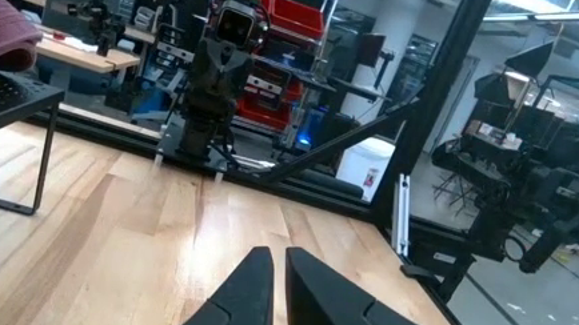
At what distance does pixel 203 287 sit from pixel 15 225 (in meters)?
0.20

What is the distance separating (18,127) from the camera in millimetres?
649

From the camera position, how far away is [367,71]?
15.910 ft

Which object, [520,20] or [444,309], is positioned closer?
[444,309]

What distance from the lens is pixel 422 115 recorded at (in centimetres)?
77.5

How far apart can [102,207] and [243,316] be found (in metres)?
0.50

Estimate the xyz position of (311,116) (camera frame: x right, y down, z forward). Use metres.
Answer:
(0.222, -0.491, 4.798)

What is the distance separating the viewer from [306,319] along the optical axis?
84 mm

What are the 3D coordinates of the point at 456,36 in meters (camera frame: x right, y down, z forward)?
(0.269, -0.204, 0.752)

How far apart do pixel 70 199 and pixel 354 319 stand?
51.2cm

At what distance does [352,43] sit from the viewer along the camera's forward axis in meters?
4.88

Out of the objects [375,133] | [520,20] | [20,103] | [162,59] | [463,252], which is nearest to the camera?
[20,103]

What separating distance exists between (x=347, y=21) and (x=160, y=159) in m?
4.55

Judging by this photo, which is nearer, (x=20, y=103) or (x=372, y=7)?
(x=20, y=103)

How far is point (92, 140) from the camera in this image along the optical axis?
0.72m

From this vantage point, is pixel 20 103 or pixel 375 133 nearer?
pixel 20 103

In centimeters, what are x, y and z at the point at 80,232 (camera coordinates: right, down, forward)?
(-22.4, 7.5, 43.7)

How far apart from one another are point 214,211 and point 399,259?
312 mm

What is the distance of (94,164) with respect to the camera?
0.62 meters

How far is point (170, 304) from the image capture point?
38.1 cm

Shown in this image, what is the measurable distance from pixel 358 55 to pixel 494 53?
4.509 feet

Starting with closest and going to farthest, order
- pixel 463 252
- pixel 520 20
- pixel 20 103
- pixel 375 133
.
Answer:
pixel 20 103, pixel 375 133, pixel 463 252, pixel 520 20

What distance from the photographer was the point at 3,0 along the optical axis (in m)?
0.32
